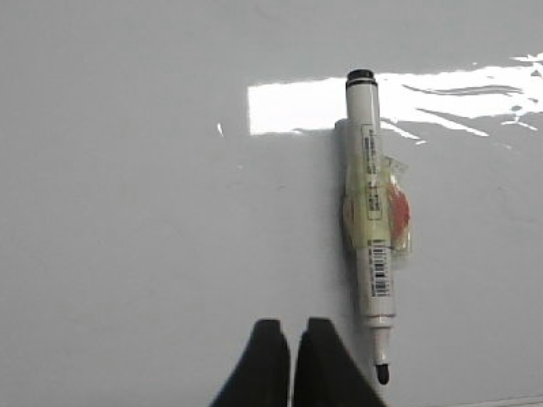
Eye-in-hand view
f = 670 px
### Depth of the board at (61, 149) from the viewer (inches)?
approx. 12.3 in

### Guess how far the white marker at (370, 218) is from the lens. I need it in inches.
approx. 11.2 in

### Which sits in front relative to the camera, the spot at (388, 384) or the spot at (436, 91)?
the spot at (388, 384)

### Determine the distance from the white marker at (370, 218) to the board at (61, 149). I need it in inches.
approx. 5.7 in

### Give me the direct distance from the spot at (76, 63) to the spot at (388, 384). I need it in inches.
approx. 8.2 in

### dist the spot at (116, 262) to the spot at (176, 19) (inches)?
approx. 5.0 in

### What is the distance between the camera and the spot at (221, 119) (inches)?
approx. 12.7 in

### Camera-to-spot at (76, 63) range (inches)?
approx. 12.8 in

